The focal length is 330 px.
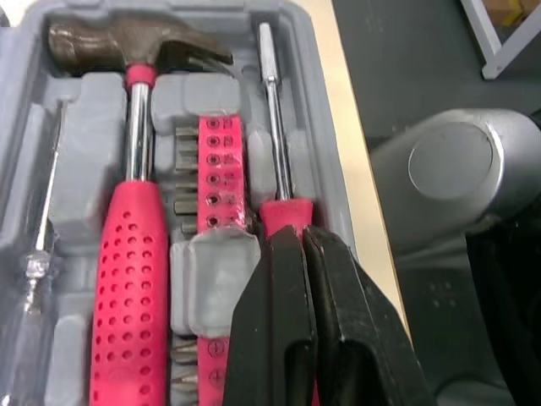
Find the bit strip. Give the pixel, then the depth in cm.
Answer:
[213, 168], 11.8 cm

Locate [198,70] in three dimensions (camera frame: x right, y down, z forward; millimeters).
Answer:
(-32, -59, 144)

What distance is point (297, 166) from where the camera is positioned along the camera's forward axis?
0.127 m

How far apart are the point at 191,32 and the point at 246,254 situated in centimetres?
9.7

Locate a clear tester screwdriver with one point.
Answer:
[38,262]

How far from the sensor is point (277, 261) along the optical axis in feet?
0.239

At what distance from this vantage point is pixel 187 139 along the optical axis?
0.421 ft

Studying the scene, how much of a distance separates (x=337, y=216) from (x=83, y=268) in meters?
0.088

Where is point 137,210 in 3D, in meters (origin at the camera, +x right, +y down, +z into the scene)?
(-0.044, 0.002, 0.107)

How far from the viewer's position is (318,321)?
64mm

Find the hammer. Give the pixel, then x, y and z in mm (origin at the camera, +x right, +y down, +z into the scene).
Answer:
[136,211], at (-44, 2, 107)

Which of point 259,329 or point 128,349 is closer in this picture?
point 259,329

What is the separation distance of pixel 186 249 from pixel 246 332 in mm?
54

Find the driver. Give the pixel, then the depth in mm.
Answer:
(273, 111), 135 mm

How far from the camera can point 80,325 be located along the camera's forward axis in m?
0.101

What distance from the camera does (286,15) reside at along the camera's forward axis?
14.8cm

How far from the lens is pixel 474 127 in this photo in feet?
0.719

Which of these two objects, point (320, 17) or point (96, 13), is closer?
point (96, 13)

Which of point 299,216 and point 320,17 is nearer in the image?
point 299,216

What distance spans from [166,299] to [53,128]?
0.077 metres

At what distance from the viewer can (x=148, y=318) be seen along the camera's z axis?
99 mm
